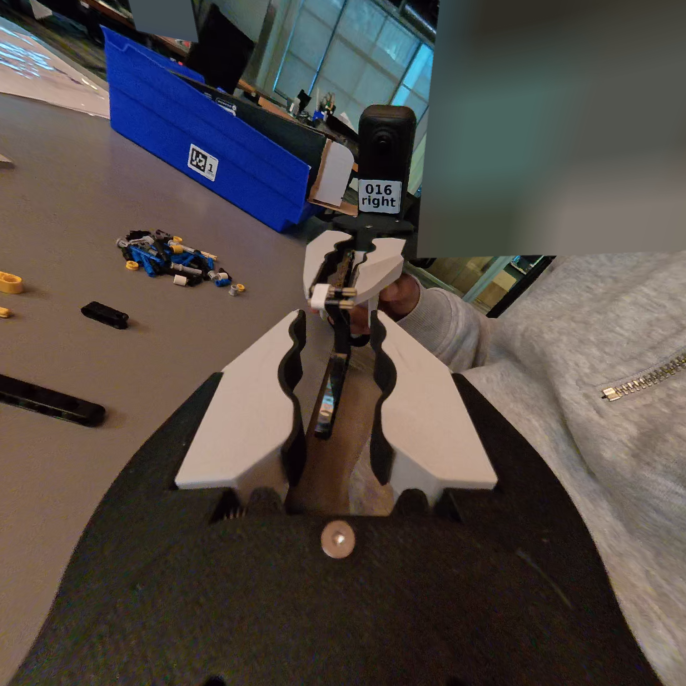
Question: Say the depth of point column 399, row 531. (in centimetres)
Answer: around 5.1 cm

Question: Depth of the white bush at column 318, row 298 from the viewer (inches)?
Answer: around 6.1 in

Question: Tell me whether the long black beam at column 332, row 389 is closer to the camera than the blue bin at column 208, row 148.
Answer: yes

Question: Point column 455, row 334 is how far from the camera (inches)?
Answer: around 12.8 in

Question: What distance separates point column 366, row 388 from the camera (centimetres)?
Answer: around 27.3 cm

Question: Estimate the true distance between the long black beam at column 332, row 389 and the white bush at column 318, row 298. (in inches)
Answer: around 2.0 in

